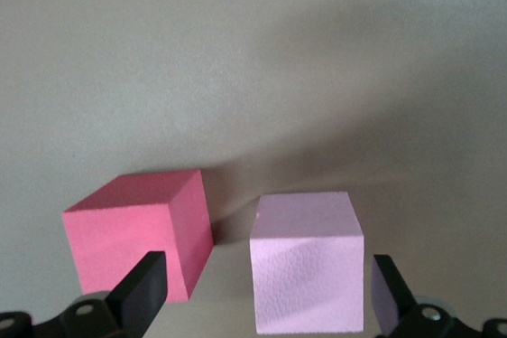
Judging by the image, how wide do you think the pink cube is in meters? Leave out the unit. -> 0.060
